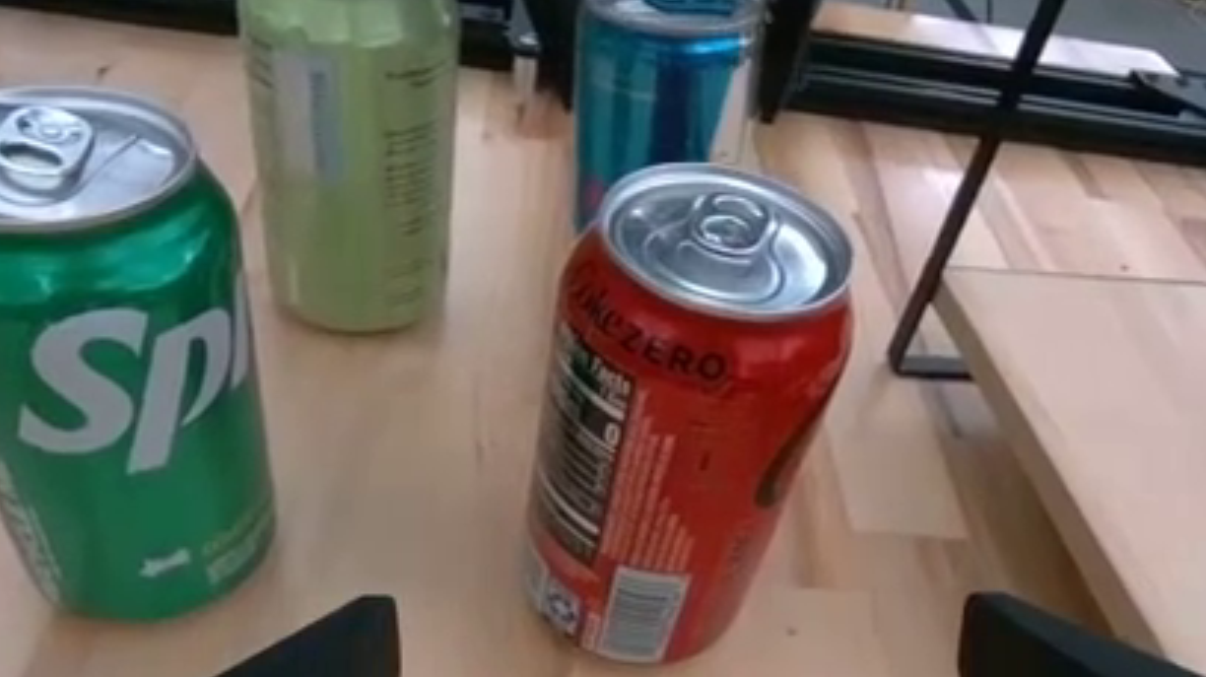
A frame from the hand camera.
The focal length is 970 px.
Question: If a robot asked for the item further left, in the camera's view, chose wrongly, which did it take, the Sprite can at (60, 235) or the red can at (704, 311)?
Answer: the red can

Question: Drawing a vertical divider line midway between the Sprite can at (60, 235) and the red can at (704, 311), which side of it is the red can at (704, 311) on, left or right?
Answer: right

